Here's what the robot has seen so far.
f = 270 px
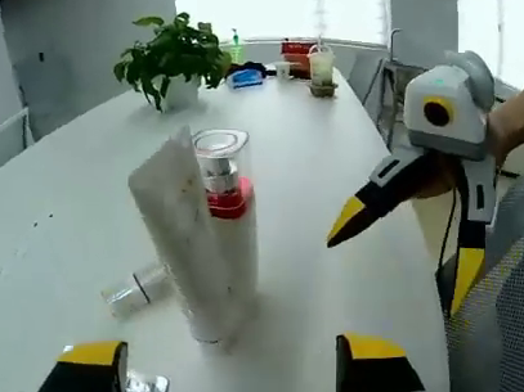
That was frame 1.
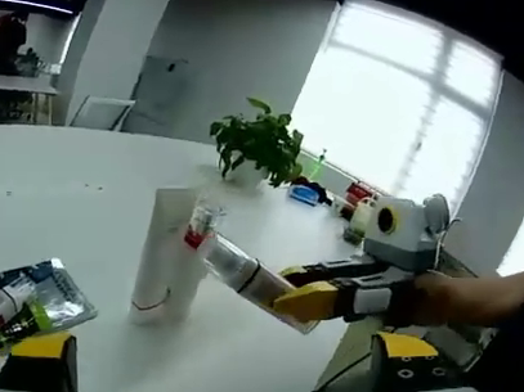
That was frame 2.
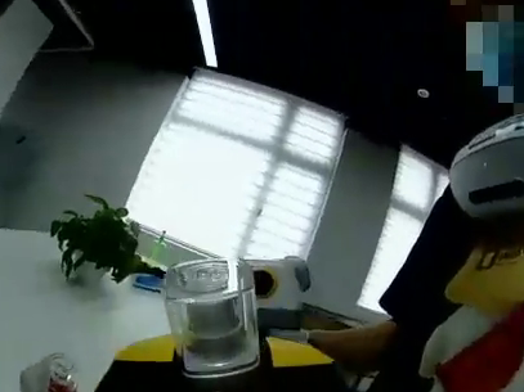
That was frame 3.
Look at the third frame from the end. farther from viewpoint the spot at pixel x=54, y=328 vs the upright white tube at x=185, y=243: spot at pixel x=54, y=328
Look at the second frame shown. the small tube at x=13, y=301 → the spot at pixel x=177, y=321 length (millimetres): 218
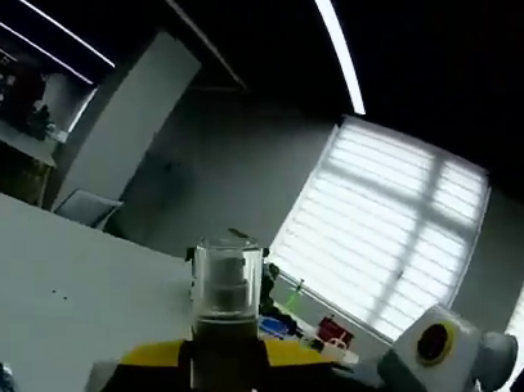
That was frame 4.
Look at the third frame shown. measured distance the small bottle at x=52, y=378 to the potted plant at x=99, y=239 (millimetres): 717
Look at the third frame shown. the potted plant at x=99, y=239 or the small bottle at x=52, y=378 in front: small bottle
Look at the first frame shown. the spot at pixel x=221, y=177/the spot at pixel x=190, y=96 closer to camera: spot at pixel x=221, y=177
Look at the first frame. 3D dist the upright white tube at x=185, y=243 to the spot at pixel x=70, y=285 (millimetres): 252
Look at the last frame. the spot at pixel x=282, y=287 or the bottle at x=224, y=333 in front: bottle at x=224, y=333
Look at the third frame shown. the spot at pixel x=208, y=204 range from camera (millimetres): 2500
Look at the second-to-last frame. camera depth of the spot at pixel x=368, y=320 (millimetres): 2384
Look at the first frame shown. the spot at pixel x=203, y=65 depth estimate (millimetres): 763
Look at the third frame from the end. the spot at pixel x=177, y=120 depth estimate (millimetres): 3167
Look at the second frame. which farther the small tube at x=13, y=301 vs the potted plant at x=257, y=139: potted plant
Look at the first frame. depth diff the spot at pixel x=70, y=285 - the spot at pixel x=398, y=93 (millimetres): -1523
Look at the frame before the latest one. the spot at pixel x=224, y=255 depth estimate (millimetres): 2448
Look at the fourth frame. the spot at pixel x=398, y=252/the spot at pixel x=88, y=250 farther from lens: spot at pixel x=398, y=252
